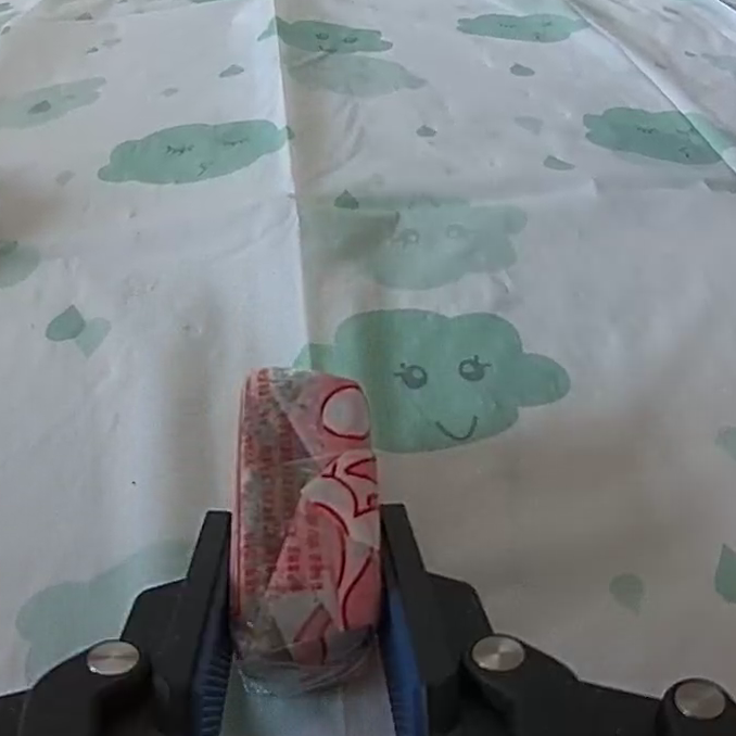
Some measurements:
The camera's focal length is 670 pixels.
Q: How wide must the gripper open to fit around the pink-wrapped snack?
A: 0.023 metres
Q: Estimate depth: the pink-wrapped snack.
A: 0.098 metres
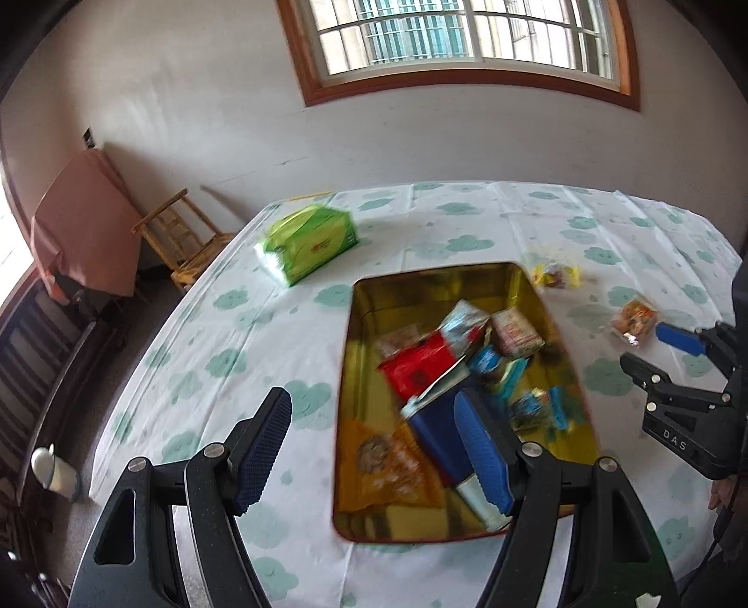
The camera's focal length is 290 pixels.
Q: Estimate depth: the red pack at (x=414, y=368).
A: 0.217 metres
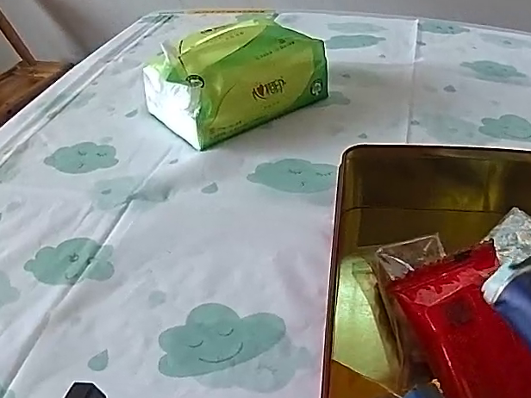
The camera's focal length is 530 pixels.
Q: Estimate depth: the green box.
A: 0.394 metres
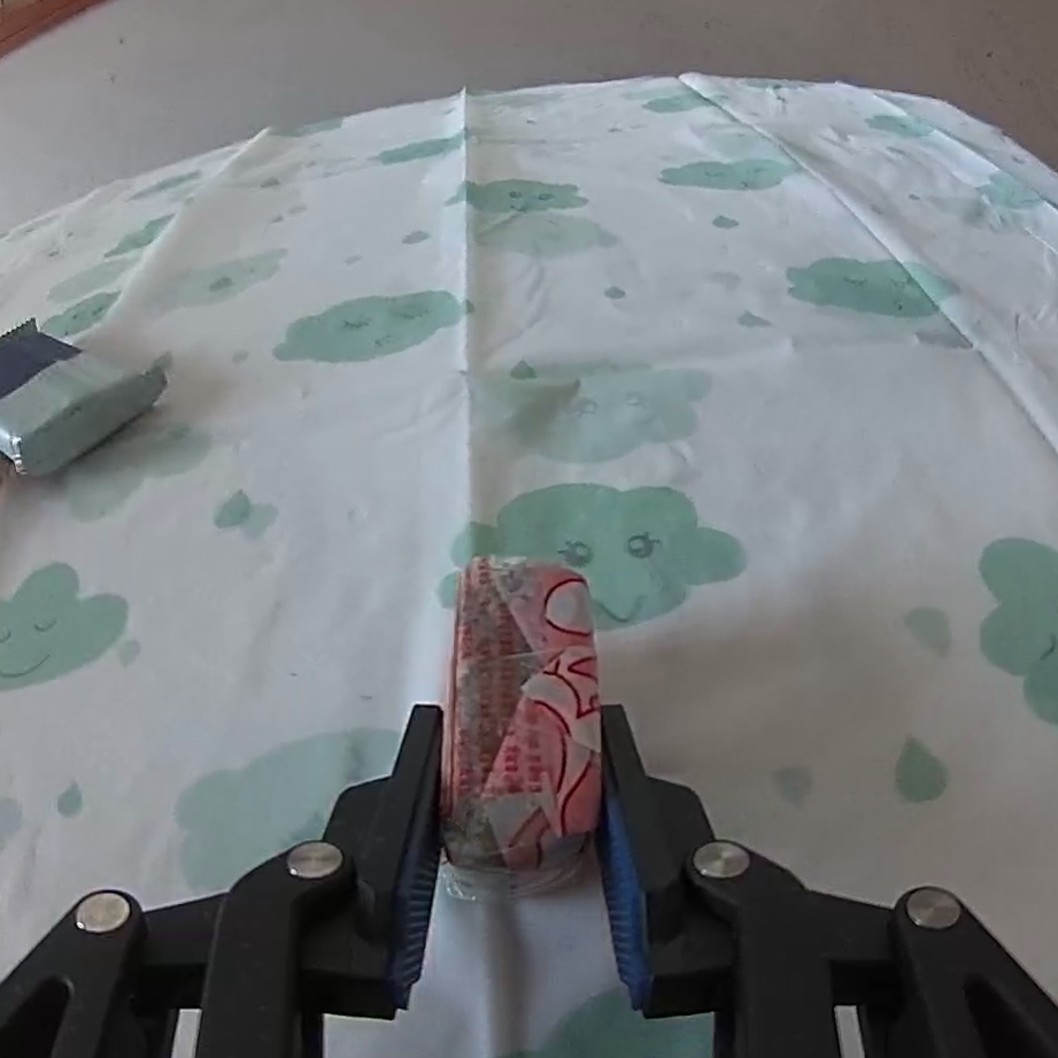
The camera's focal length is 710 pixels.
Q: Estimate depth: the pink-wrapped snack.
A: 0.096 metres
